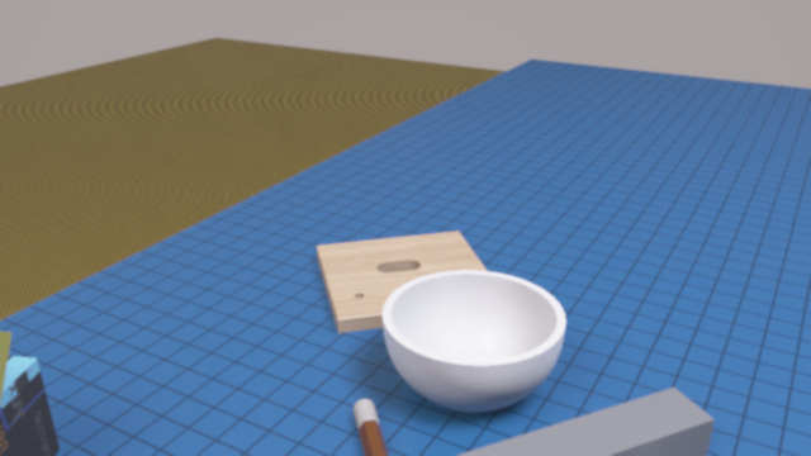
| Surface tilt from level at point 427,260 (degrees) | 1 |
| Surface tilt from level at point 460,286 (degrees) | 85 |
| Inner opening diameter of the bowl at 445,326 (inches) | 3 |
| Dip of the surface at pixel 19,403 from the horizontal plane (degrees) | 90 |
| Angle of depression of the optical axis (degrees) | 24 |
